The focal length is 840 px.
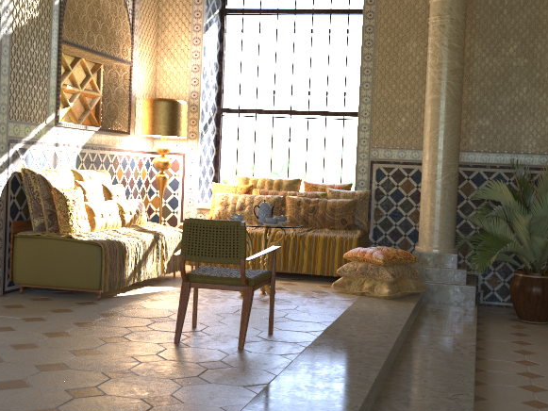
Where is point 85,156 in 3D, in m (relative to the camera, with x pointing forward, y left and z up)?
(12.47, 2.80, 0.72)

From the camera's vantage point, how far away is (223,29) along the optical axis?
51.2 feet

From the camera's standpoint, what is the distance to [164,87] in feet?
48.9

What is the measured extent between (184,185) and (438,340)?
259 inches

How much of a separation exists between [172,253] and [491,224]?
4.75m

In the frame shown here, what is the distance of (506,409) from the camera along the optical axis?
7.52 meters

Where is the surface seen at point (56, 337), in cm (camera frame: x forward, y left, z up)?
(813, 210, -127)

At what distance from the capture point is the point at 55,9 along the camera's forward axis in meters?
11.4

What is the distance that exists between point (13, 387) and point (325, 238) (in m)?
7.26

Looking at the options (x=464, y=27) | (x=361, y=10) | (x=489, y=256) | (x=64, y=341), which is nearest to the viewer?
(x=64, y=341)

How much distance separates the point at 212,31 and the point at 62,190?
5712mm

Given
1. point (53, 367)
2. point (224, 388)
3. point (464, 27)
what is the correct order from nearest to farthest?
point (224, 388)
point (53, 367)
point (464, 27)

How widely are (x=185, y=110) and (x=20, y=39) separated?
3.84m

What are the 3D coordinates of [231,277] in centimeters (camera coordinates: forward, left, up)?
(816, 41, -70)

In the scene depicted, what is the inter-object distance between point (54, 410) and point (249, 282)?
108 inches

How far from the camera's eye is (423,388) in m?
7.42

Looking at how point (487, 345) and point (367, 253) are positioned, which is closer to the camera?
point (487, 345)

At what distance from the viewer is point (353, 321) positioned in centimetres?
961

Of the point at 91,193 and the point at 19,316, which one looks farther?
the point at 91,193

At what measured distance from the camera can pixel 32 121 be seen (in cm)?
1099

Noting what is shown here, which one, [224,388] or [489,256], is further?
[489,256]

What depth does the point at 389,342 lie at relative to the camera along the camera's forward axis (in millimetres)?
8517

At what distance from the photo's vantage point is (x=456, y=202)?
1300cm
